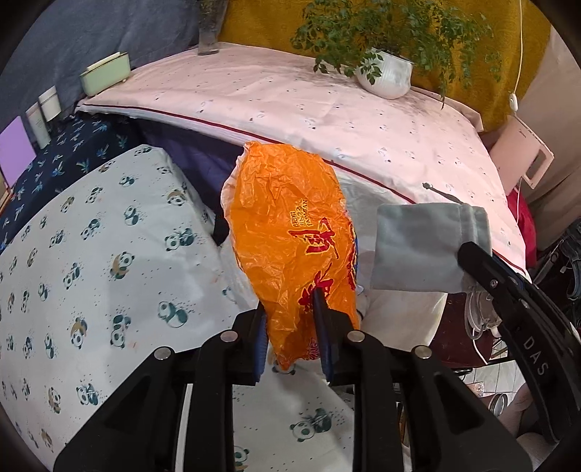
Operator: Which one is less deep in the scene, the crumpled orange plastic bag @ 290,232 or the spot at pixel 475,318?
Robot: The crumpled orange plastic bag @ 290,232.
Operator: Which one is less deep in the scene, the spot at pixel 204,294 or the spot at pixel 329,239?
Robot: The spot at pixel 329,239.
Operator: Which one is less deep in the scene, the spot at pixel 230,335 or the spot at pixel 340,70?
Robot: The spot at pixel 230,335.
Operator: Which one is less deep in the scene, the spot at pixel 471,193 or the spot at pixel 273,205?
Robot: The spot at pixel 273,205.
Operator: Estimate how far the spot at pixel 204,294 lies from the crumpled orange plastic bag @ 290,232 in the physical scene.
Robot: 13.1 cm.
